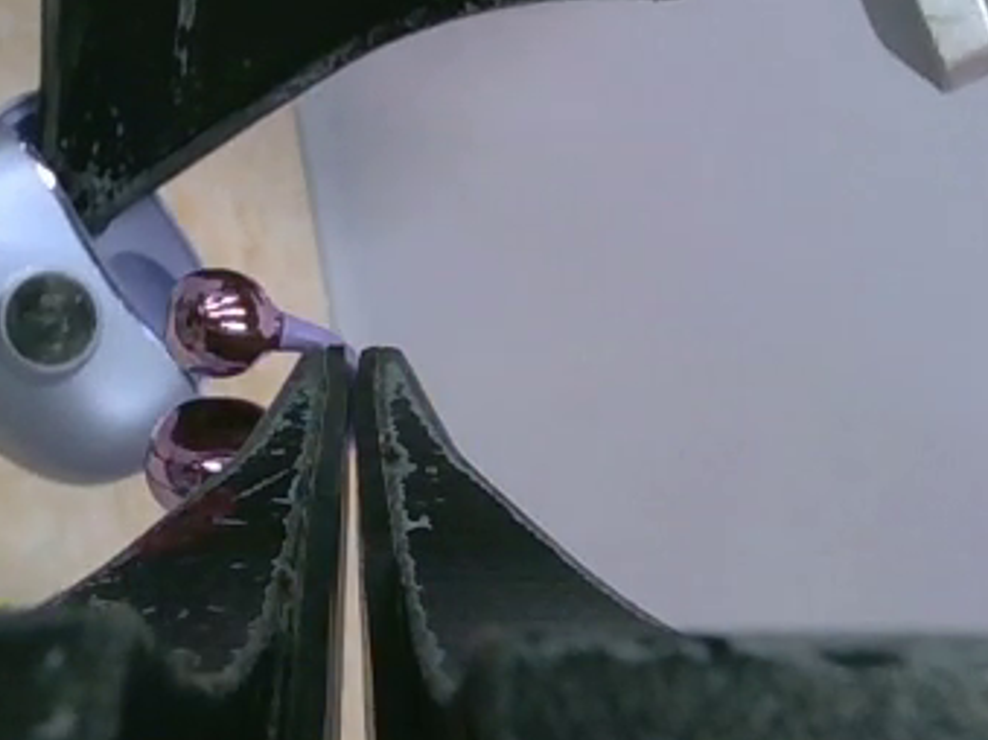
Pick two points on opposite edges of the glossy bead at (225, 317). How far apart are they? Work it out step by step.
True span: about 1.3 cm
Edge pixels: (225, 269), (225, 374)
Span in the image = 374 - 269 = 105 px
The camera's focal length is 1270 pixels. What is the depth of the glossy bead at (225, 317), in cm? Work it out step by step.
Distance from the camera = focal length * true span / span in the image = 1270 * 1.3 / 105 = 15.7 cm
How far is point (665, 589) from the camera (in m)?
0.616
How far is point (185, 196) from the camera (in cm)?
65.9
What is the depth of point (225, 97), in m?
0.213
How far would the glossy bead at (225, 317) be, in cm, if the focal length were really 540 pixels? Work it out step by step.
Distance from the camera = focal length * true span / span in the image = 540 * 1.3 / 105 = 6.7 cm
